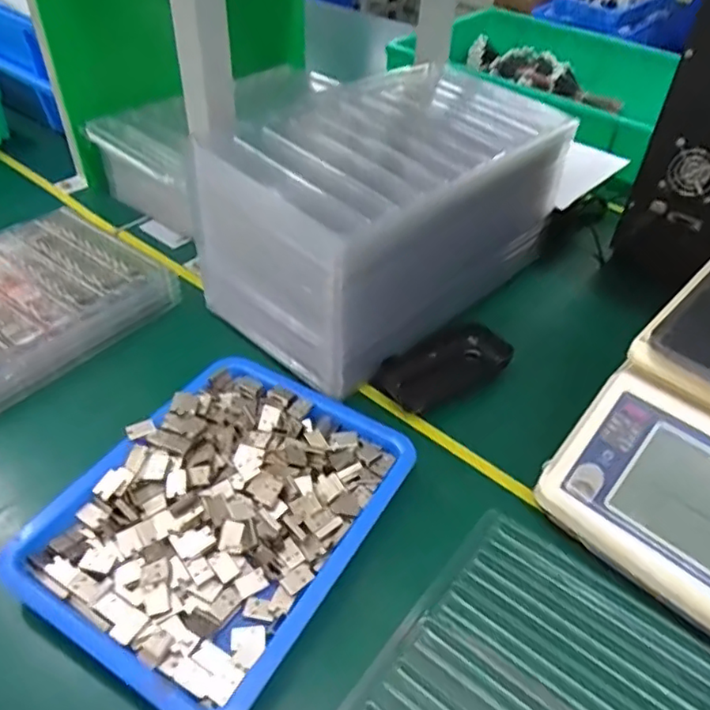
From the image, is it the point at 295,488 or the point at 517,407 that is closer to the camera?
the point at 295,488

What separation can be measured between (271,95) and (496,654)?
26.28 inches

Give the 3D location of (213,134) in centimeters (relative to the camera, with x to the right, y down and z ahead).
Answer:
(-11.9, -18.6, 52.0)

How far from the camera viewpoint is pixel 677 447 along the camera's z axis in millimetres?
373

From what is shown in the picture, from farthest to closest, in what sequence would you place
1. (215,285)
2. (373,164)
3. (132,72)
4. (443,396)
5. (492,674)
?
1. (132,72)
2. (373,164)
3. (215,285)
4. (443,396)
5. (492,674)

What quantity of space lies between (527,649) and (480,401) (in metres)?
0.33

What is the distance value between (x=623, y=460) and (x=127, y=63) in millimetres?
1323

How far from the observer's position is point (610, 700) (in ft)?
1.11

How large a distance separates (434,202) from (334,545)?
237mm

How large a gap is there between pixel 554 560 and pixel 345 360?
196 mm

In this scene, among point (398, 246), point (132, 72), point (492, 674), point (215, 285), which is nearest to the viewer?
point (492, 674)

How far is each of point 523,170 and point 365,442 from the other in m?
0.25

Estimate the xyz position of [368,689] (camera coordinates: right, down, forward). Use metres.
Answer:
(0.007, 0.180, 0.332)

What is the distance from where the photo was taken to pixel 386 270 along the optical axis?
426 mm

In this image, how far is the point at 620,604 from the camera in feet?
1.22

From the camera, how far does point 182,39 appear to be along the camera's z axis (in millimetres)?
475

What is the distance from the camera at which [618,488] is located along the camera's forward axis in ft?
1.25

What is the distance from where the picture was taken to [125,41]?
1213 millimetres

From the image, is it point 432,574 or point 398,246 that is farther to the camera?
point 398,246

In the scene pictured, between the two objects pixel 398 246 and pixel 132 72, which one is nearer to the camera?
pixel 398 246

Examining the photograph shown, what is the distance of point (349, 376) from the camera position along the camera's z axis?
0.47 meters

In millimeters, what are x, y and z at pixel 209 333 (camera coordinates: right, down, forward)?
(-130, -19, 548)

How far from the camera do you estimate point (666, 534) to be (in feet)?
1.21
